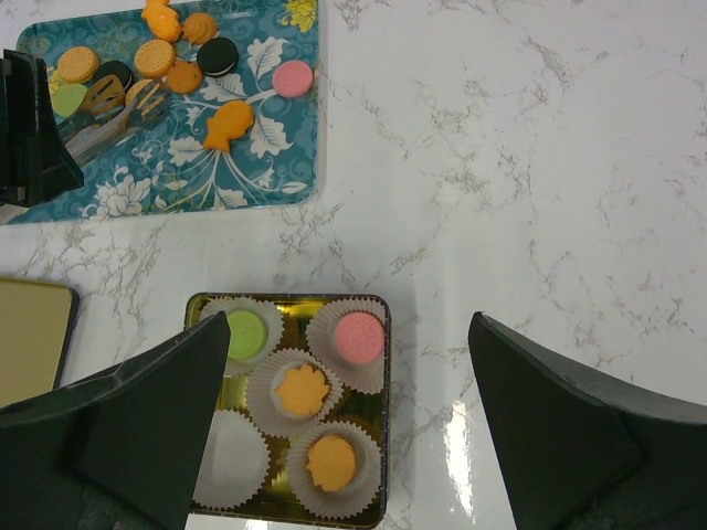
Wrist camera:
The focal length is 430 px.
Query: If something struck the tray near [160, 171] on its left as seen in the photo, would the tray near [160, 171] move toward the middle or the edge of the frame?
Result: The middle.
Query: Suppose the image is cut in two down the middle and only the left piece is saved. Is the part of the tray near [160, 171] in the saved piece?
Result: Yes.
